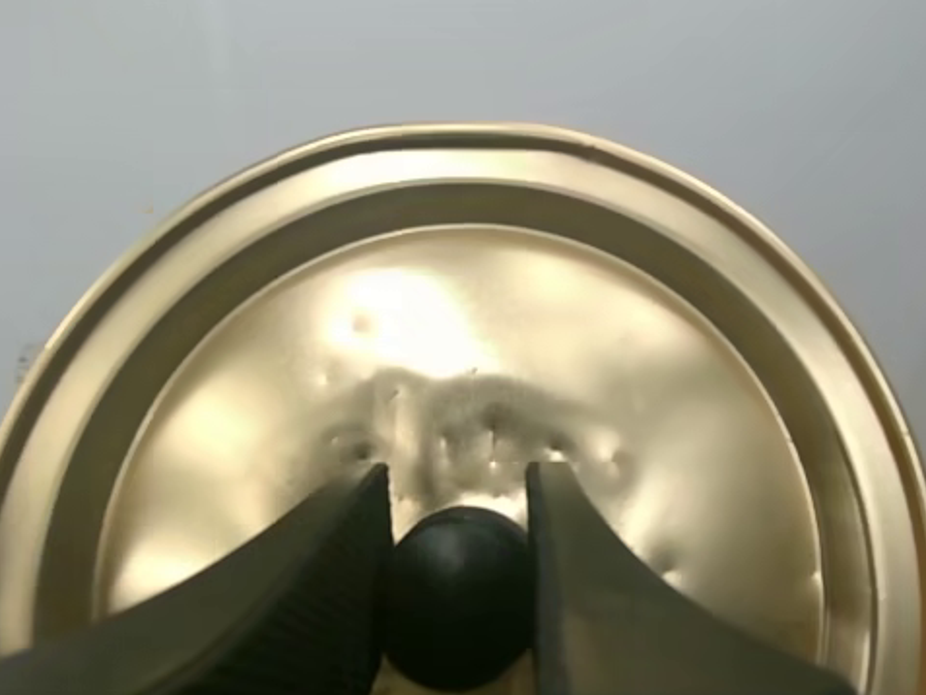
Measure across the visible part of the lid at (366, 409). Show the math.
Actual size: about 16.6 cm
Edges: (32, 374), (920, 468)
Apparent size = sqrt((920 - 32)^2 + (468 - 374)^2) = 893 px
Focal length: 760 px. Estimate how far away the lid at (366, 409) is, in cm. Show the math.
Depth = focal length * actual size / apparent size = 760 * 16.6 / 893 = 14.1 cm
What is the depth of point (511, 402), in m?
0.149
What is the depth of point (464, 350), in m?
0.151
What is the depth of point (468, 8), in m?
0.402
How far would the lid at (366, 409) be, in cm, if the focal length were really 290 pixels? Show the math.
Depth = focal length * actual size / apparent size = 290 * 16.6 / 893 = 5.4 cm
